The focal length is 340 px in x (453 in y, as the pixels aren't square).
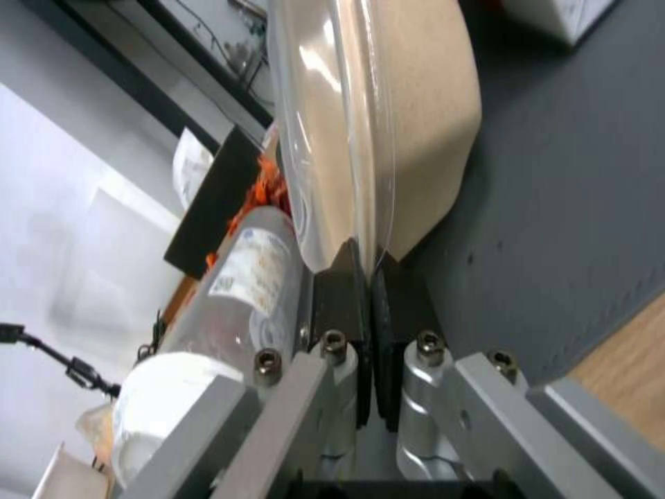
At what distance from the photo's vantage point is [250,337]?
0.202 metres

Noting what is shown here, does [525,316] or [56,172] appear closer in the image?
[525,316]

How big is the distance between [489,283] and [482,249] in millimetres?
14

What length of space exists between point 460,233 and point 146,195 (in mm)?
751

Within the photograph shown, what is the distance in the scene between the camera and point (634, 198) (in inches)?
4.09

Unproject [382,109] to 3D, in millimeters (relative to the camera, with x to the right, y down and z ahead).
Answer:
(19, -39, 124)

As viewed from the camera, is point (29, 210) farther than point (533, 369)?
Yes

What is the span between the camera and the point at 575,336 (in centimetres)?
10.2

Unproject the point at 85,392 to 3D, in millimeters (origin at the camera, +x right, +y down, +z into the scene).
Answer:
(-681, 296, 923)

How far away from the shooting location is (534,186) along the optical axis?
0.135 meters

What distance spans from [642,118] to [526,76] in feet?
0.196

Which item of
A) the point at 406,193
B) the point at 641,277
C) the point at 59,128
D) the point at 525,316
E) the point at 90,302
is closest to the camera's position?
the point at 641,277

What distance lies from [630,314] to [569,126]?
65 millimetres

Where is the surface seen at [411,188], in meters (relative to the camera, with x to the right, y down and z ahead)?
(0.034, -0.019, 0.141)

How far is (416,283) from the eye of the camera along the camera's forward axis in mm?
119

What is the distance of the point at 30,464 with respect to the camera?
1004mm

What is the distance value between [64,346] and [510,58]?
42.08 inches

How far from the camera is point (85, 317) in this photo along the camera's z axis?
0.836 meters

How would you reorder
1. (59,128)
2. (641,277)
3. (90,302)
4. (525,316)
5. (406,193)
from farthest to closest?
(90,302), (59,128), (406,193), (525,316), (641,277)

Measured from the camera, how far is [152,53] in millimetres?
937

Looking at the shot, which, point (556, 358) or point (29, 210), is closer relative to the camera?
point (556, 358)

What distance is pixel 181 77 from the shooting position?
1003 mm

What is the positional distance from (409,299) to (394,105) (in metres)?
0.056
